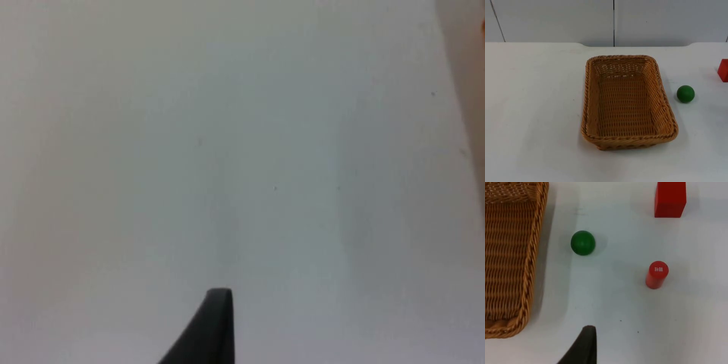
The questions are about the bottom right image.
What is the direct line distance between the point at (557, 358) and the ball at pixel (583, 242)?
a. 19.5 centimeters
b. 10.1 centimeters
a
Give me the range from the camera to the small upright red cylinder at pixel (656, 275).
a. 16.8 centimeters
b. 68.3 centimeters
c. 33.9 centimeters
c
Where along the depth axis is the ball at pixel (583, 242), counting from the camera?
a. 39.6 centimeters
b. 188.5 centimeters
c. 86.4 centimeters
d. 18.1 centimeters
a
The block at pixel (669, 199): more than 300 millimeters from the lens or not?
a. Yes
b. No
a
